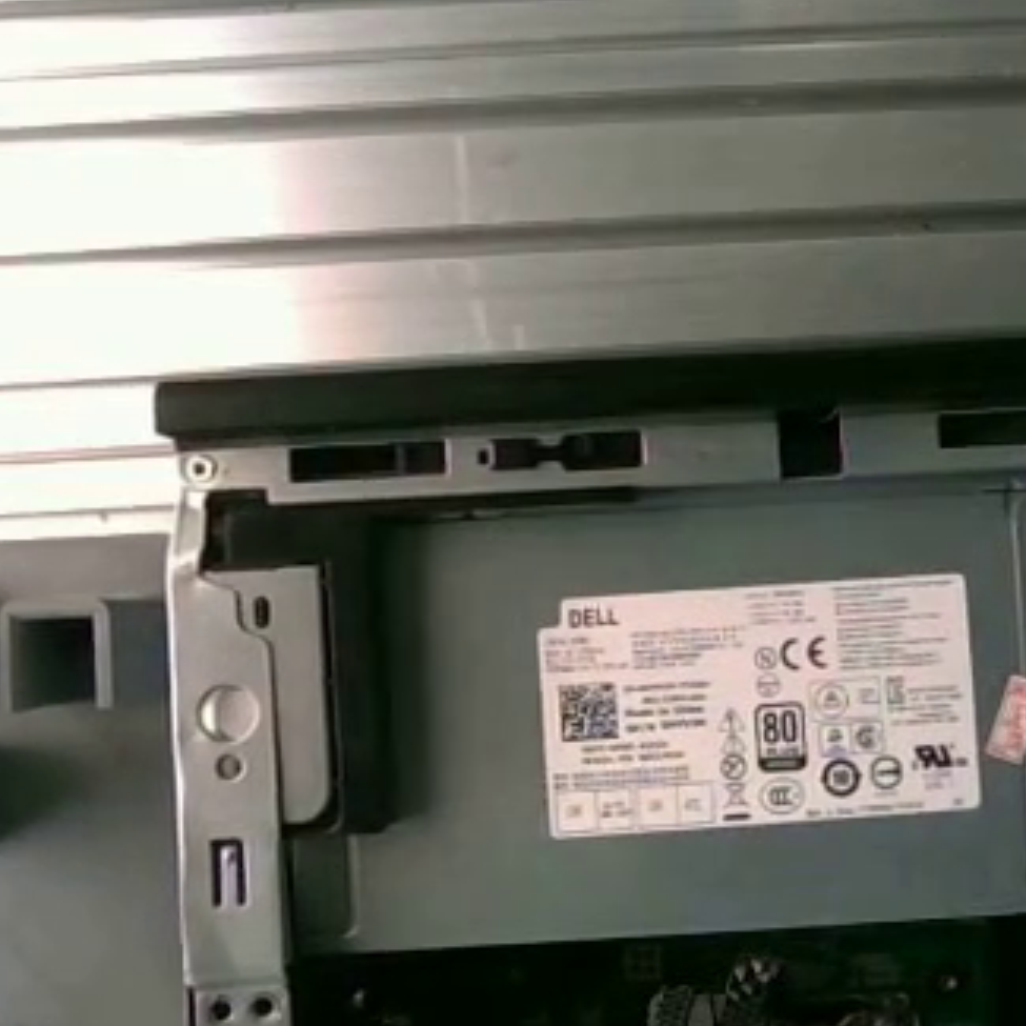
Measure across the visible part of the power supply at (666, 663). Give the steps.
Real span ≈ 7.7 cm
Edge pixels: (657, 502), (682, 934)
Apparent span = √((682 - 657)² + (934 - 502)²) = 433 px
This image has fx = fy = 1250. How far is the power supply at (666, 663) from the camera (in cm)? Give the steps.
Distance = focal length · real span / apparent span = 1250 · 7.7 / 433 = 22.2 cm
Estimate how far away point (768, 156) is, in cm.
38.5
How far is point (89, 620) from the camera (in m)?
0.344
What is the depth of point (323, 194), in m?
0.382
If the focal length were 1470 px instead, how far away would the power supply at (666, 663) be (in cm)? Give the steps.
Distance = focal length · real span / apparent span = 1470 · 7.7 / 433 = 26.1 cm
